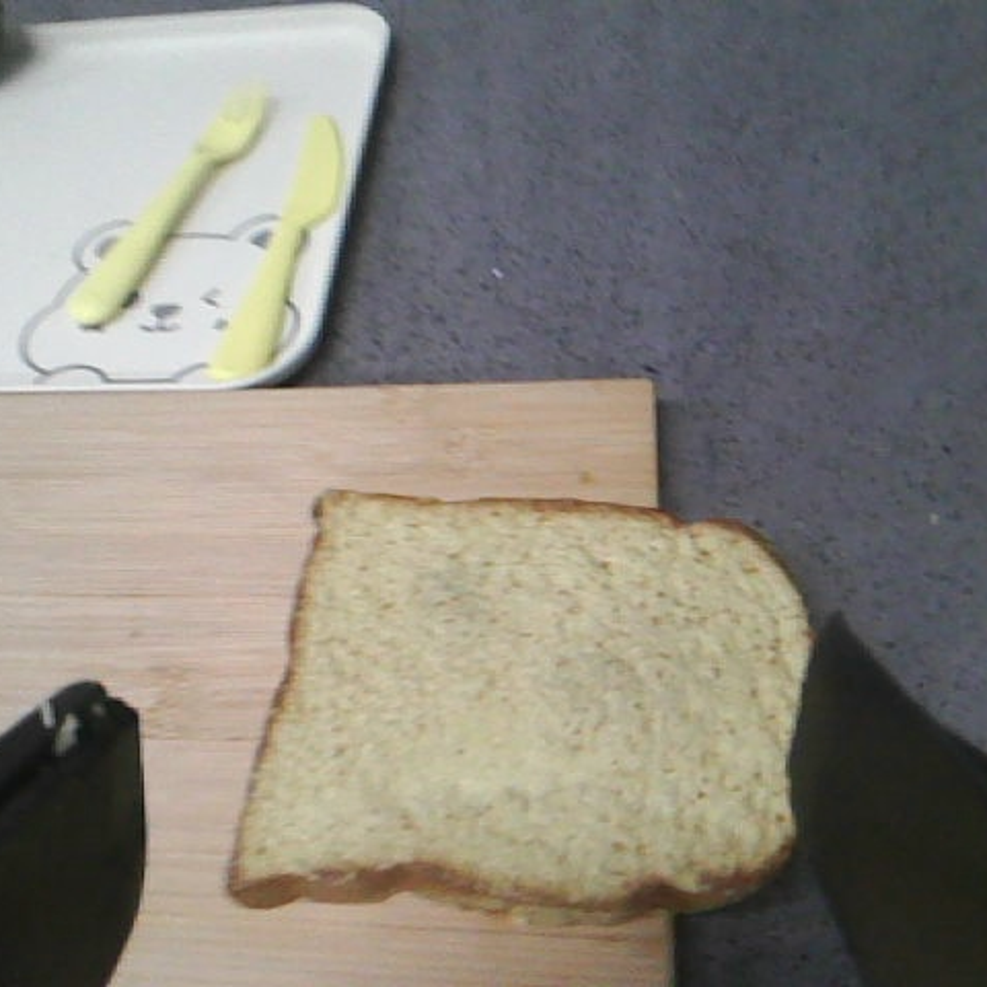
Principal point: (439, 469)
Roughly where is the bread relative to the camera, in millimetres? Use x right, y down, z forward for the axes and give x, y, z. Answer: (25, 63, 266)
